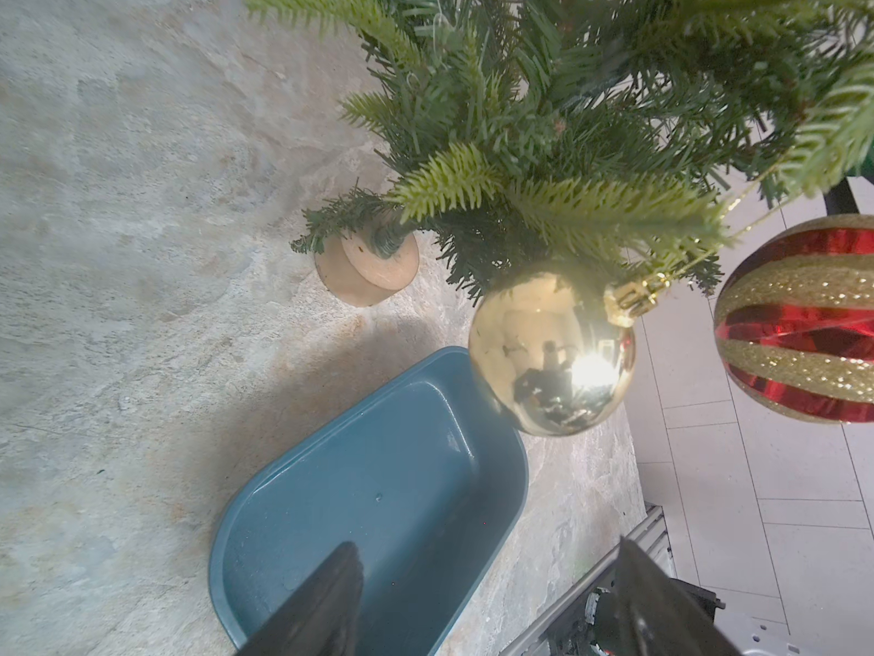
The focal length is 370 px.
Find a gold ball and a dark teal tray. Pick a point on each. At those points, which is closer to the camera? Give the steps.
Gold ball: at (551, 334), depth ≈ 11.0 cm
Dark teal tray: at (408, 478), depth ≈ 33.3 cm
Depths: 11.0 < 33.3
Closer to the camera: gold ball
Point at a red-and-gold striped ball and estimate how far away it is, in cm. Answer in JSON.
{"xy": [847, 332], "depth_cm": 13.1}
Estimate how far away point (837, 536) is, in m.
0.576
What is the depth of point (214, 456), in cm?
23.7
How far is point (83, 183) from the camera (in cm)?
21.8
